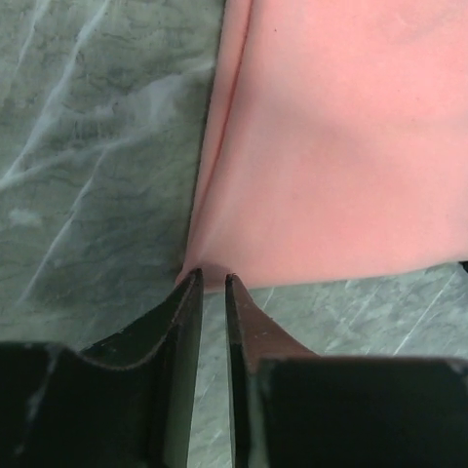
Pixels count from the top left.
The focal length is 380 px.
1. Report fingertip-to-pink cloth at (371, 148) range. (Unit: meters) Answer in JSON.
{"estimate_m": 0.088}
